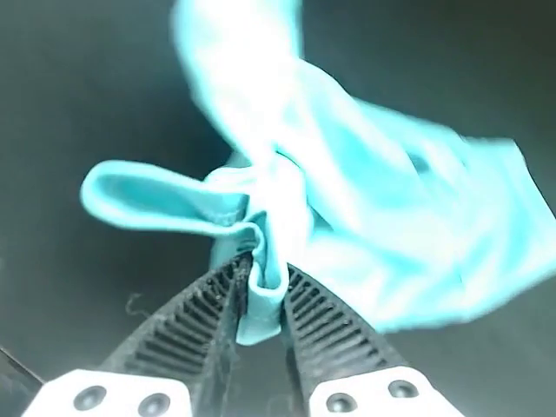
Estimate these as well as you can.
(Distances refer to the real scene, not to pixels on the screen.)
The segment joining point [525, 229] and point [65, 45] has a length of 364 millimetres.
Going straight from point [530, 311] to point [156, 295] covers 300 millimetres.
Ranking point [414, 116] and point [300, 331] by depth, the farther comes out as point [414, 116].
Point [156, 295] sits 293 millimetres from the camera.
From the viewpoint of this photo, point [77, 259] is 288 millimetres away.
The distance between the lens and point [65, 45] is 294 millimetres.
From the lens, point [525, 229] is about 288 millimetres away.
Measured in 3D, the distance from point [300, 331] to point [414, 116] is 266 millimetres.
